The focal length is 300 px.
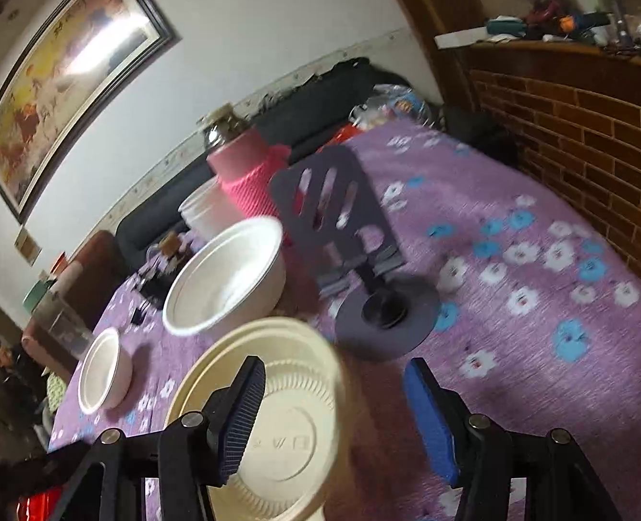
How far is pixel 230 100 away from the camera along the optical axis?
1414 millimetres

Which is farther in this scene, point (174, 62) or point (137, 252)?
point (137, 252)

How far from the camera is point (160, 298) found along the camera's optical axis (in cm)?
43.3

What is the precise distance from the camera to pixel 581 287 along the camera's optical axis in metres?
0.131

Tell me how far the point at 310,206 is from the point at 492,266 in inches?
5.23

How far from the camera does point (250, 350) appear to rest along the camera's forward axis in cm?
20.3

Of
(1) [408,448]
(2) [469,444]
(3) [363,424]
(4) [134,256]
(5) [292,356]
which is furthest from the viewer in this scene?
(4) [134,256]

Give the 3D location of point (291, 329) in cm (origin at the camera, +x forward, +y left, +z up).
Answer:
(18.2, 1.8, -4.3)

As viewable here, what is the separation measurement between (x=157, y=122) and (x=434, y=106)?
4.826 feet

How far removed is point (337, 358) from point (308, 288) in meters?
0.139

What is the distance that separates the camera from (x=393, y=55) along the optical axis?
132.3cm

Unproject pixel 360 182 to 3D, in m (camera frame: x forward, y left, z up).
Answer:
(0.168, -0.023, 0.046)

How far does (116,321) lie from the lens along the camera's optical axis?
0.541 m

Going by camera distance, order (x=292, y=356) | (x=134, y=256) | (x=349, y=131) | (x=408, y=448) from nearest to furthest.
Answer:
(x=408, y=448) → (x=292, y=356) → (x=349, y=131) → (x=134, y=256)

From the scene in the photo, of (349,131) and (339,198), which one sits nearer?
(339,198)

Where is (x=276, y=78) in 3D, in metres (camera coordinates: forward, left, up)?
(1.381, 0.247, 0.999)

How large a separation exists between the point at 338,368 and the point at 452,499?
93 mm

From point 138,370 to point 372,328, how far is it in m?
0.339

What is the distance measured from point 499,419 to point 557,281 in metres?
0.097

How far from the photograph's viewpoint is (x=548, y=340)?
12.8 cm

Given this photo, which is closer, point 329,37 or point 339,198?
point 339,198

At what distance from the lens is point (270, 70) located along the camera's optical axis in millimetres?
1350

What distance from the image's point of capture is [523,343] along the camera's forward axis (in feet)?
0.449
